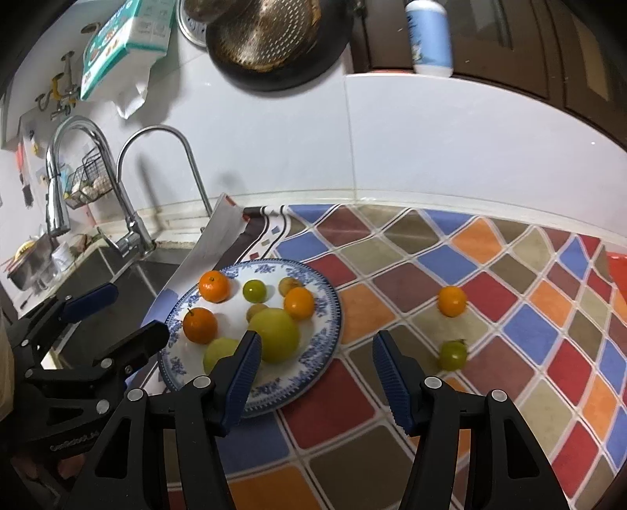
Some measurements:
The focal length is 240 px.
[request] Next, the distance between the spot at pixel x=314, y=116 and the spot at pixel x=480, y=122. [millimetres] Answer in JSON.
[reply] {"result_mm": 248}
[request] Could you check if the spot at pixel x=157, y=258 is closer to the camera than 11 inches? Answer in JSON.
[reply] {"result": false}
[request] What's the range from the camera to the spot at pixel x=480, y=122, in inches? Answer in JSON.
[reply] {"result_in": 9}
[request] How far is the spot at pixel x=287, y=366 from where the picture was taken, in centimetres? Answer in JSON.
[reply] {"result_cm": 21}
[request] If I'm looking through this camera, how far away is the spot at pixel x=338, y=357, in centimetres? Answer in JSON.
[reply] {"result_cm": 22}
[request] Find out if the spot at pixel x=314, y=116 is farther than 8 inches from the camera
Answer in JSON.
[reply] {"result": true}
